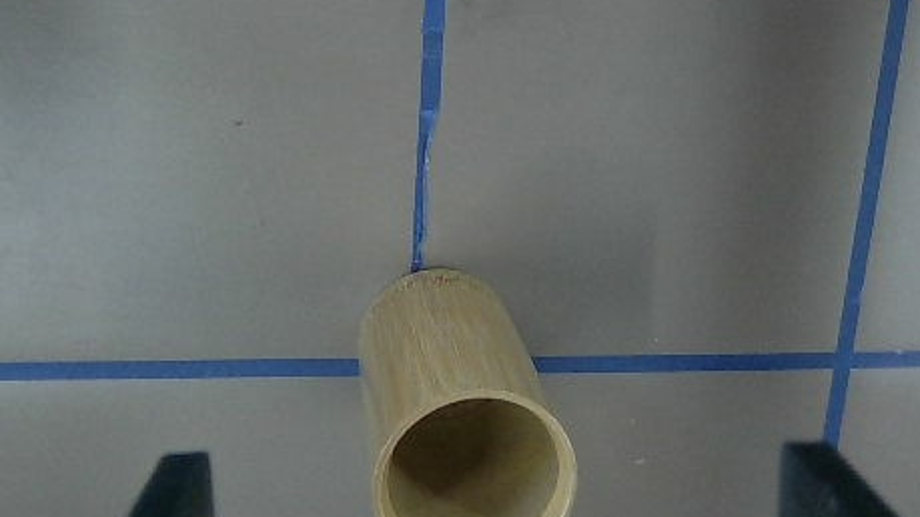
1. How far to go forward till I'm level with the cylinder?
That'd be 261 mm.
